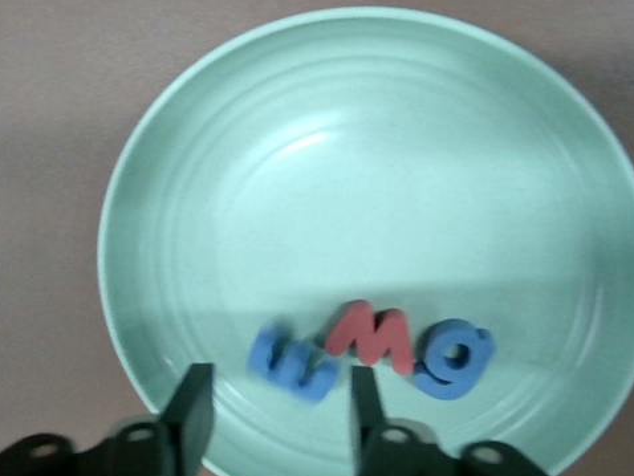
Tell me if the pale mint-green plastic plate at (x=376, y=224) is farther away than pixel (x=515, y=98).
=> Yes.
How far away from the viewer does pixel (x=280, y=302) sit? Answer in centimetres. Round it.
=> Around 22 centimetres.
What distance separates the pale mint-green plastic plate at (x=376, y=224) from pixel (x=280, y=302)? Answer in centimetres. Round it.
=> Around 5 centimetres.
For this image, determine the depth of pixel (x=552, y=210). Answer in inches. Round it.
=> Around 7 inches.
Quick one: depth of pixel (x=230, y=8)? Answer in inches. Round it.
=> Around 7 inches.
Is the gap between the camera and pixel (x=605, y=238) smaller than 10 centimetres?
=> No.
